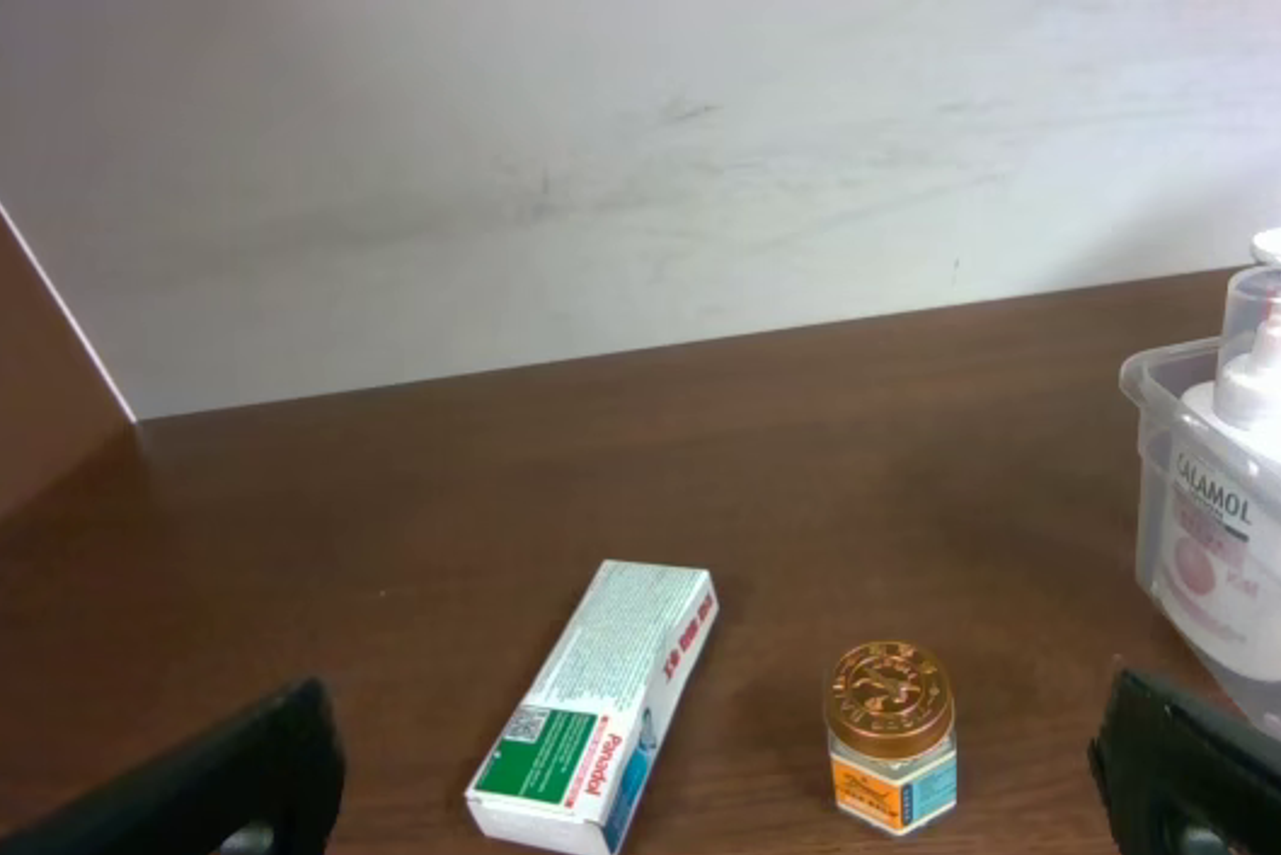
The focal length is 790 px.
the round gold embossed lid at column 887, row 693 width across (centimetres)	3.8
